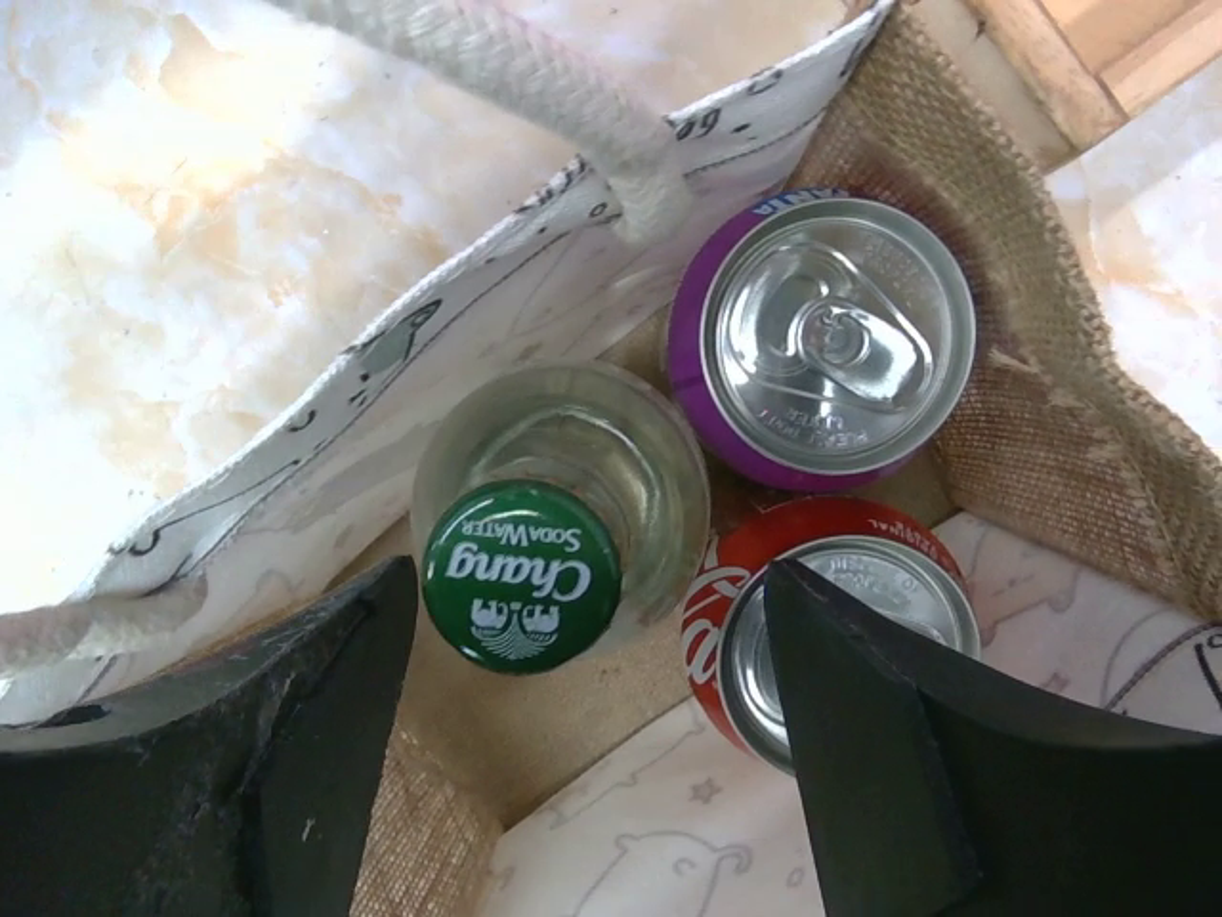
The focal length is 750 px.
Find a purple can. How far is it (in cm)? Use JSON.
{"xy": [821, 352], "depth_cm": 14.7}
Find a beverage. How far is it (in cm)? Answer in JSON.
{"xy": [562, 495], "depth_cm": 9.9}
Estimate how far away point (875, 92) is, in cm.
12.1
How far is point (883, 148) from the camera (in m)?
0.13
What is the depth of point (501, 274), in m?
0.13
